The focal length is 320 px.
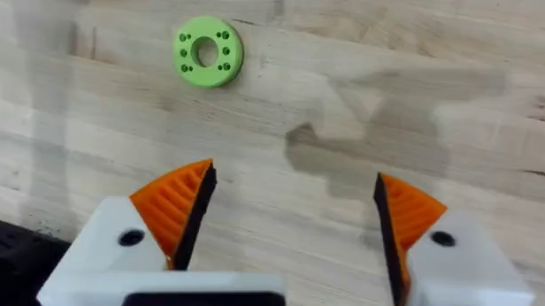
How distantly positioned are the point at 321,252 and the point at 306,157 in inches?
5.18

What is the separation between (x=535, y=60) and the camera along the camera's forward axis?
0.355 m

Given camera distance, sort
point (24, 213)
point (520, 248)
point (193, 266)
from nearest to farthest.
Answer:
point (520, 248)
point (193, 266)
point (24, 213)

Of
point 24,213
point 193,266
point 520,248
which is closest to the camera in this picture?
point 520,248

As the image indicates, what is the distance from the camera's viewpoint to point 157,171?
47.6cm

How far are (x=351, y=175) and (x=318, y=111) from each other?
0.304ft

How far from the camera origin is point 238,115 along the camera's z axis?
0.438 metres

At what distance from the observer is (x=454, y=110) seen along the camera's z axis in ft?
1.248

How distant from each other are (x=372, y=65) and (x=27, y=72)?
19.79 inches

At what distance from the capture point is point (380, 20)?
0.384 metres

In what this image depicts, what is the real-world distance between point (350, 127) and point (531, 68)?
211mm

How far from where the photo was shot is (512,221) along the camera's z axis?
0.384 meters

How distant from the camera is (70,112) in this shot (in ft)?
1.611

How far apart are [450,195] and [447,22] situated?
208 mm

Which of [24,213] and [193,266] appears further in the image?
[24,213]

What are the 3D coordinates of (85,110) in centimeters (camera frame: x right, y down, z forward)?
(-27.7, -6.3, 48.5)

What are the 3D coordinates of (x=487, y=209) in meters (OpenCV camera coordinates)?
(0.261, 0.069, 0.388)

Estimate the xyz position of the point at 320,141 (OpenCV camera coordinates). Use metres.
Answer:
(0.063, -0.016, 0.419)

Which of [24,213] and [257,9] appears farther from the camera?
[24,213]

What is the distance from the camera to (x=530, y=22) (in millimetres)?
351

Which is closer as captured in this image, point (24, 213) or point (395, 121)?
point (395, 121)

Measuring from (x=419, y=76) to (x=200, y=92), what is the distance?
11.12 inches

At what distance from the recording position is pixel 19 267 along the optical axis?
1.516 feet
